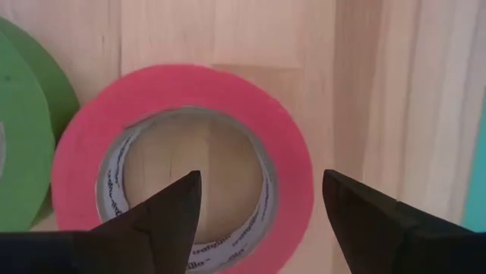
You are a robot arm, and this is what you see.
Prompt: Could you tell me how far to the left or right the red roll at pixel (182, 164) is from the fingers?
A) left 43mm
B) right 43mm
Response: A)

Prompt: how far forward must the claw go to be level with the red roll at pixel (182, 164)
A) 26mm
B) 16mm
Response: A)

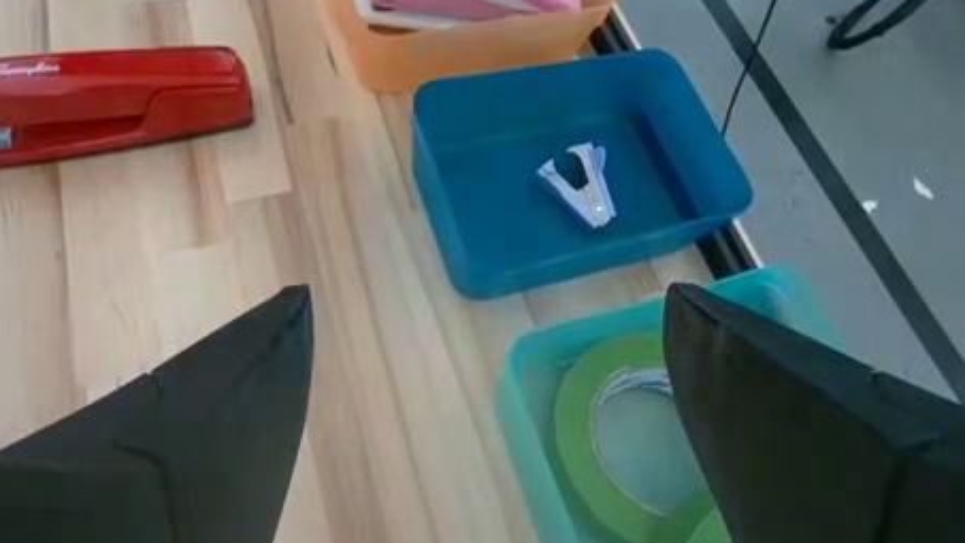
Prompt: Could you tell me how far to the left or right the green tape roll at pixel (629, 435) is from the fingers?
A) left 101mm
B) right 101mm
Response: B)

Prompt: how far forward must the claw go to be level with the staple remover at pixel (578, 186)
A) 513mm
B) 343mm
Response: B)

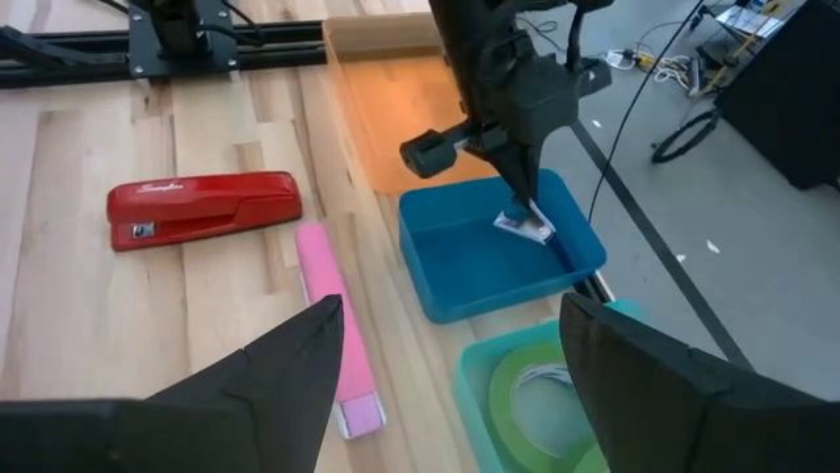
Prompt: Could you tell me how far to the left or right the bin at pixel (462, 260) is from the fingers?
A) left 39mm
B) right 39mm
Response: B)

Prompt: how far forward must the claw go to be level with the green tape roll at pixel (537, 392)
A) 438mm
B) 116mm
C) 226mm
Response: C)

